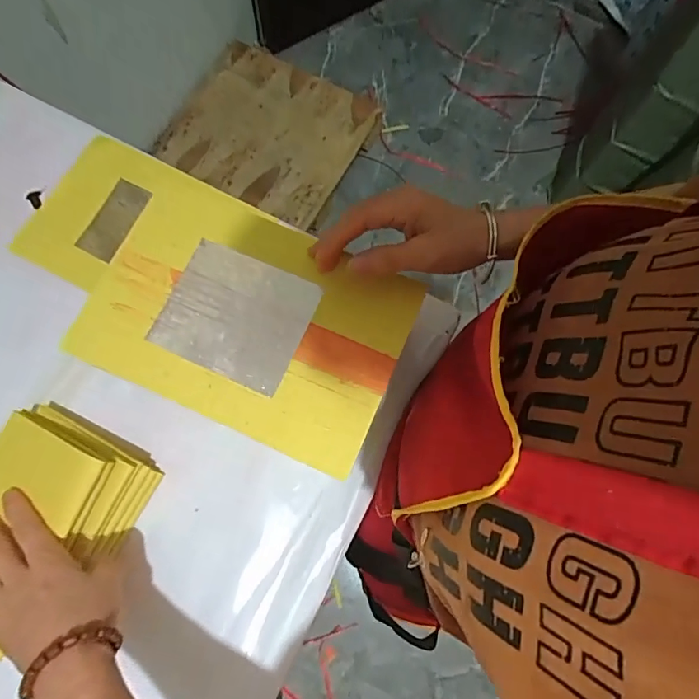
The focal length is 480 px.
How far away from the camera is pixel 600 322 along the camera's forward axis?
20.5 centimetres

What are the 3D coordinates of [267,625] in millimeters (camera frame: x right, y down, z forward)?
(-71, 239, 416)

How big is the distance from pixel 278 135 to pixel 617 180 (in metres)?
1.00

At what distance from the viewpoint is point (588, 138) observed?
5.034 feet

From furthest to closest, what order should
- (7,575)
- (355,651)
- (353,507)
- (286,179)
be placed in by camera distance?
(286,179) > (355,651) > (353,507) > (7,575)

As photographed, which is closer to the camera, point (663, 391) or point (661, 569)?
point (661, 569)

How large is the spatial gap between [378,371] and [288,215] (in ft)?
3.90

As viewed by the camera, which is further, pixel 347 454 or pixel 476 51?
pixel 476 51

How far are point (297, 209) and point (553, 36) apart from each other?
126.7cm

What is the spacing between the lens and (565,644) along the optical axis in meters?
0.16

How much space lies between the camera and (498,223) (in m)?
0.34

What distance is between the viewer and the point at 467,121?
1659mm

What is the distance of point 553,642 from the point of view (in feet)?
0.54

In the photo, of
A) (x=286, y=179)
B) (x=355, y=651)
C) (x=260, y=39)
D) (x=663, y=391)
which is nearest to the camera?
(x=663, y=391)

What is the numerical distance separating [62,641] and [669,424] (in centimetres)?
35.4

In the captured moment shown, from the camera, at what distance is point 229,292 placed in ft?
1.17

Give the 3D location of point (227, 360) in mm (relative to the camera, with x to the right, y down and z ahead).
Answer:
(-88, 8, 346)

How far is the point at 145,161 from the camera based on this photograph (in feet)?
1.73

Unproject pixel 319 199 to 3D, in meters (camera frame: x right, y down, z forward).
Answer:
(-0.089, -0.447, 1.426)

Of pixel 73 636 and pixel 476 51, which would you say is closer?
pixel 73 636

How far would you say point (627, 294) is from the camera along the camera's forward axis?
19.8 centimetres

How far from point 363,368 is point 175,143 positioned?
143.7cm

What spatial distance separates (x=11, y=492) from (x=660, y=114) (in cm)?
137.6
